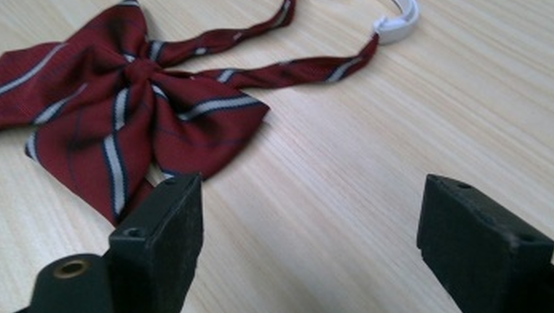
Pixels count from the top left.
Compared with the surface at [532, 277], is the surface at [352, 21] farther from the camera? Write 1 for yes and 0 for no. 1
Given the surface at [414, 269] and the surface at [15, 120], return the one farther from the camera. The surface at [15, 120].
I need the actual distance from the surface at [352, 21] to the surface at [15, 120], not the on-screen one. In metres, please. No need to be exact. Approx. 0.18 m.
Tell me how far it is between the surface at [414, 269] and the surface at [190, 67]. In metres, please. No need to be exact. Approx. 0.15 m.
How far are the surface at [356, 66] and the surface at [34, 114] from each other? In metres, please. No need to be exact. Approx. 0.16 m.
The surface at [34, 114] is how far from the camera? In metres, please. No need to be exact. Approx. 0.17 m.
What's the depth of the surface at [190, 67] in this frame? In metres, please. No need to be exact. Approx. 0.19 m.
